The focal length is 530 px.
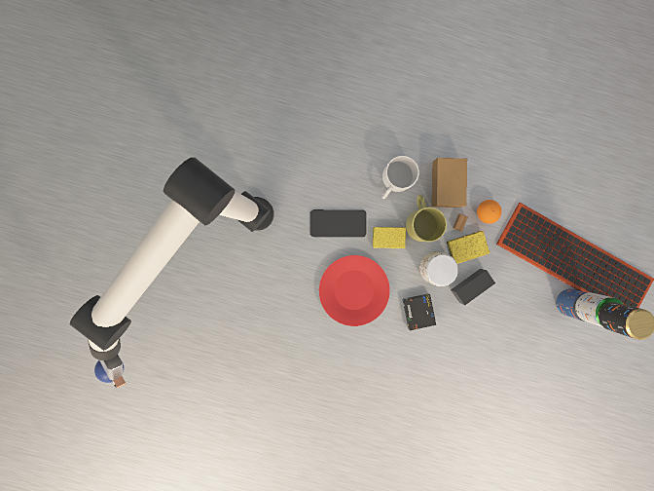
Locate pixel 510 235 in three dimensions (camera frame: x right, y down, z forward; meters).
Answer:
(0.497, -0.028, 1.405)

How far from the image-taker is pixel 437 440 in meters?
1.433

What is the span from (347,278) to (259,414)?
1.430ft

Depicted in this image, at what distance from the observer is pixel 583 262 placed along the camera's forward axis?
4.611 feet

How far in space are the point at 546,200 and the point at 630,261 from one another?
0.293m

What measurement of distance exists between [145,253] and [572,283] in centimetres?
111.9

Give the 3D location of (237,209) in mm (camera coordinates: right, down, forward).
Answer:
(-161, -65, 970)

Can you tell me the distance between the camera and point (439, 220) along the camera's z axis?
4.518 ft

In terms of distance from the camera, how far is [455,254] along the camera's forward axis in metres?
1.397

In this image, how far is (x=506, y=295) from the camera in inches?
56.10

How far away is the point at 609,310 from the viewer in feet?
3.814

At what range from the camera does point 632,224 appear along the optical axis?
4.659 ft

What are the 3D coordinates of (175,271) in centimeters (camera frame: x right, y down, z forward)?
(-39.9, 6.8, 142.6)

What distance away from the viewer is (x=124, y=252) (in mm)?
1425

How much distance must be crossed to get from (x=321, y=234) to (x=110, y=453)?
2.639 feet

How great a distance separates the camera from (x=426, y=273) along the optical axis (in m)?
1.335

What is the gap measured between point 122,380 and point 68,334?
1.442 ft

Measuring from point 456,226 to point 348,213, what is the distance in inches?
11.44
